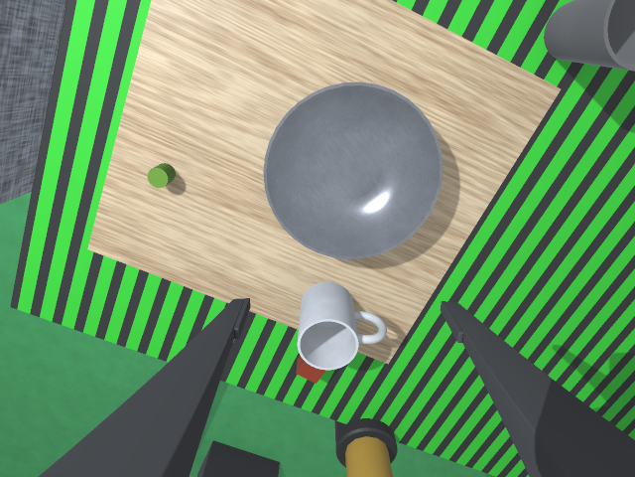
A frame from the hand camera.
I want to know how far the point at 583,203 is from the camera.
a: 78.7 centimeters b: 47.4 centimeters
b
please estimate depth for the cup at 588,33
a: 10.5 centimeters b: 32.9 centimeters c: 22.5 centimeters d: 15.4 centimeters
b
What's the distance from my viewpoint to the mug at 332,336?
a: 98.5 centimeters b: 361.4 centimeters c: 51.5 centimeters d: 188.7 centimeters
c
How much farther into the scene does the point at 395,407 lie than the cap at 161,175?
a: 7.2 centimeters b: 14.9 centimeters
b
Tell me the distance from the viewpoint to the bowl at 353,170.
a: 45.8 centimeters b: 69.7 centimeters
a
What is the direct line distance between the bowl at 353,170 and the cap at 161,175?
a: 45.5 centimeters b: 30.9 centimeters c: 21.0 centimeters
c
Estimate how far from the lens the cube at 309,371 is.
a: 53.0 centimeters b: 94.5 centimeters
a
